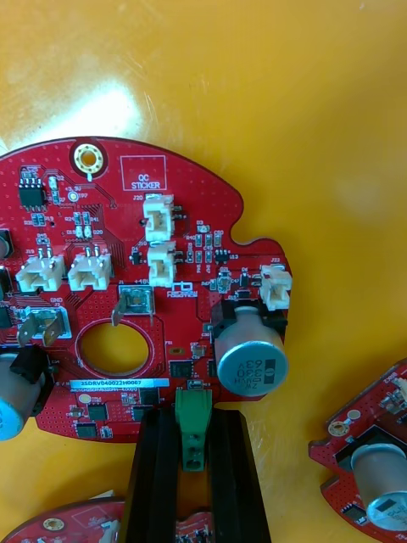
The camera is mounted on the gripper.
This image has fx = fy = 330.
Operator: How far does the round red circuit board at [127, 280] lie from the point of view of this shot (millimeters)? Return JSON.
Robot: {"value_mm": 85}
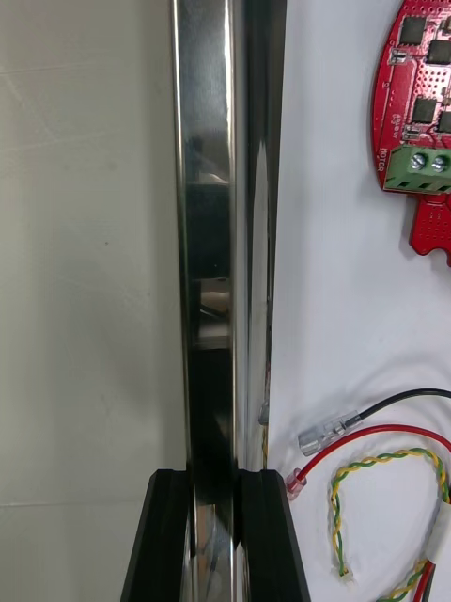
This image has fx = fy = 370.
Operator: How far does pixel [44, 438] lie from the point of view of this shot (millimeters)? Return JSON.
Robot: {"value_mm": 121}
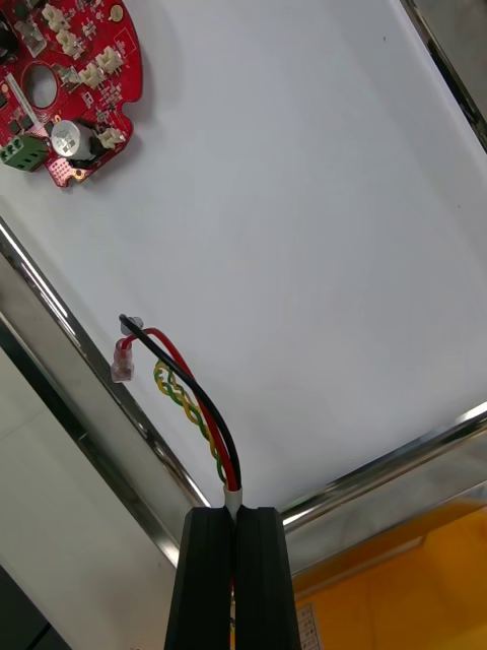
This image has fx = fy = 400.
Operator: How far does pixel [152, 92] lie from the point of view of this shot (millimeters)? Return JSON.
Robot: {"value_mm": 187}
